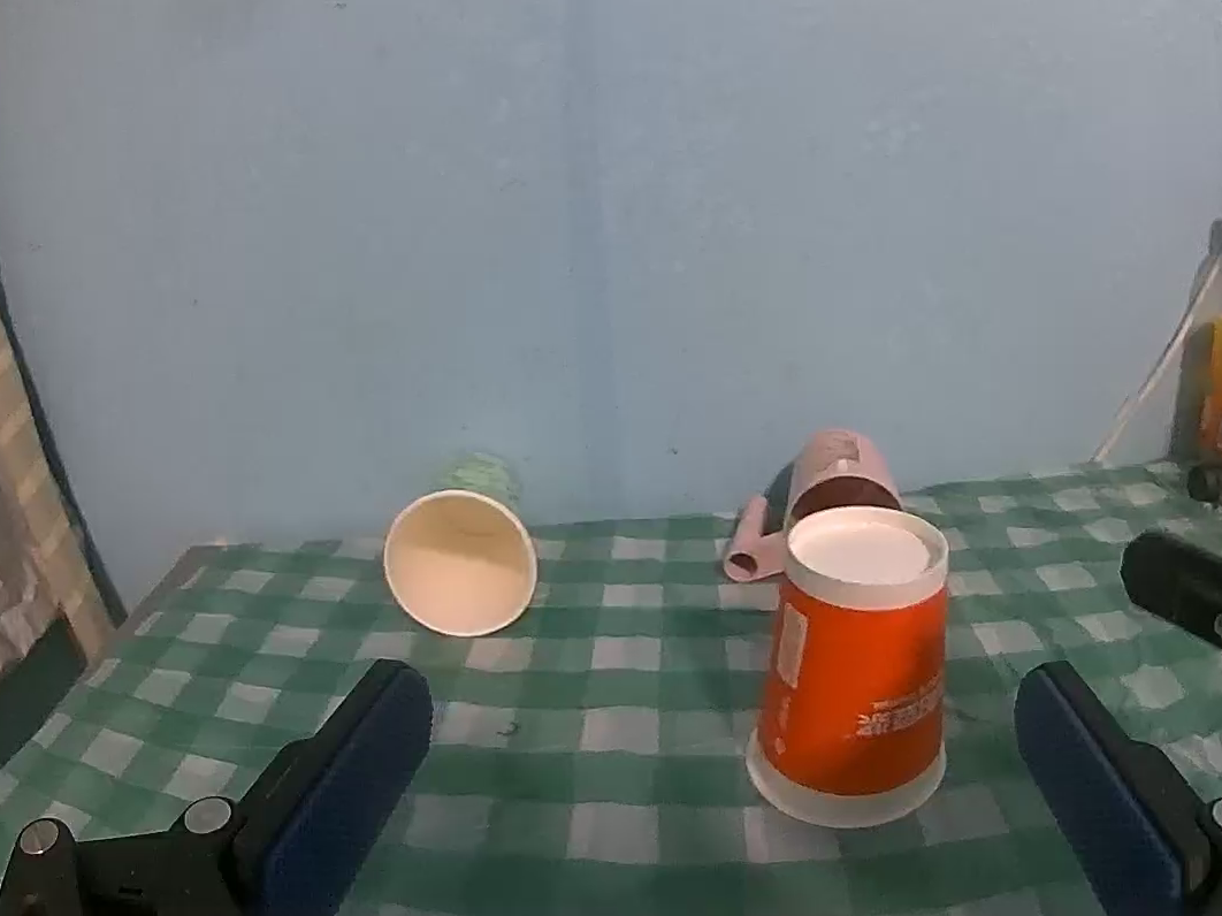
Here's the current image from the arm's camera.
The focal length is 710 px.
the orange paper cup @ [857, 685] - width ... 6.6cm
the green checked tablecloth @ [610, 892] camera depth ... 22.6cm
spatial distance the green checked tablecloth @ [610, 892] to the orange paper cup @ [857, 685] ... 12.1cm
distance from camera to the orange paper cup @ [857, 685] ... 23.9cm
